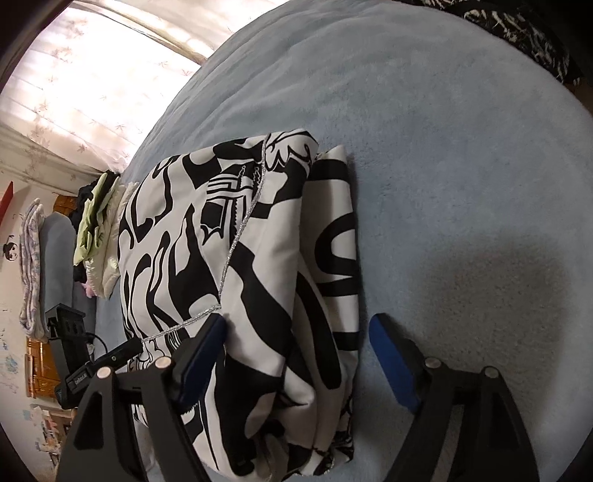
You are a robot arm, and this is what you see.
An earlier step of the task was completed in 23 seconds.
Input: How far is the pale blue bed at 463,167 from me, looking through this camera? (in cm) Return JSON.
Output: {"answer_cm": 9.6}
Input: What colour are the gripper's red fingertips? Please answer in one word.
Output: Blue.
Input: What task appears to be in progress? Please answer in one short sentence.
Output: A gripper appears to be folding or handling a patterned cloth.
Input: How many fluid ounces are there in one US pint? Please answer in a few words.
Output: 16 US fluid ounces.
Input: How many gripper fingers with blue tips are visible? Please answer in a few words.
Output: Two gripper fingers.
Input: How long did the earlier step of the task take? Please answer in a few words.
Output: 23 seconds.
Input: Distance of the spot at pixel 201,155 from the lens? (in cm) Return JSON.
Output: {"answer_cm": 16.2}
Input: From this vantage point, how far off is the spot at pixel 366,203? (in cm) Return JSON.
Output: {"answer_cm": 12.7}
